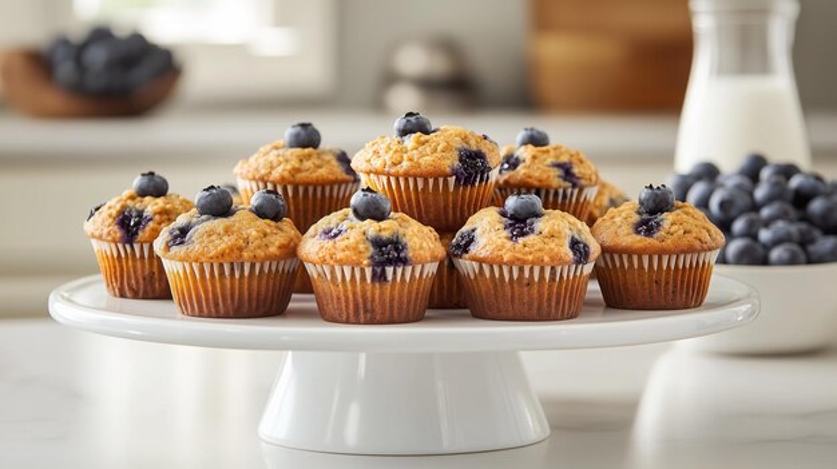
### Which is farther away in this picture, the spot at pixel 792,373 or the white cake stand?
The spot at pixel 792,373

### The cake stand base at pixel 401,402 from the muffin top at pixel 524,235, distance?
9.6 centimetres

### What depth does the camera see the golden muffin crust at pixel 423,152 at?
103.5 centimetres

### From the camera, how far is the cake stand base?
97.4 centimetres

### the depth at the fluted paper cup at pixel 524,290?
100.2 centimetres

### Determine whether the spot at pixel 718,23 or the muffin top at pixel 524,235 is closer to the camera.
The muffin top at pixel 524,235

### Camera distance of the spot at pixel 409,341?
89.7 centimetres

